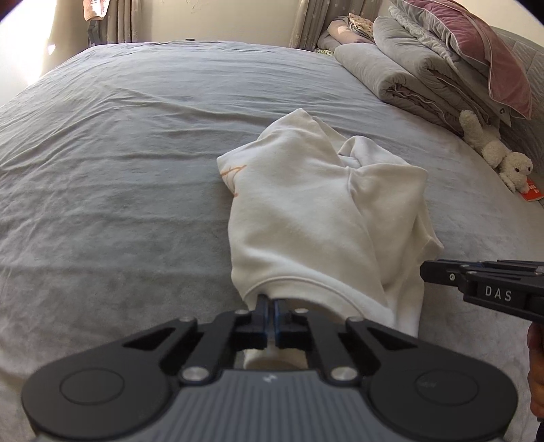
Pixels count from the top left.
When you look at this picture and think about how far things are from the camera, which would you say is nearer, the point at x=102, y=196 or the point at x=323, y=257?
Answer:
The point at x=323, y=257, I think.
How far is the point at x=364, y=69 from me, looking through this camera, in mm? A rough figure will do.
Answer:
704 millimetres from the camera.
Based on this photo, what's the distance between the point at x=217, y=236 and the point at x=364, y=69, in mm? A rough figure will do.
Answer:
About 857 millimetres.
